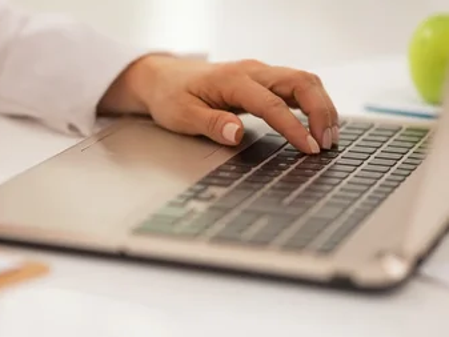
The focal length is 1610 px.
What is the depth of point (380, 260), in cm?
81.0
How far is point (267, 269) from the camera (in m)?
0.820
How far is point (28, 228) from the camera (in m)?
0.870
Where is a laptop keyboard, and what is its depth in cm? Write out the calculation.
Pixel: (295, 191)
Opposite edges: (135, 231), (425, 153)
Apparent span = sqrt((425 - 135)^2 + (231 - 153)^2) = 300 px
Real span: about 17.3 cm
Depth = focal length * real span / apparent span = 1610 * 17.3 / 300 = 92.8 cm
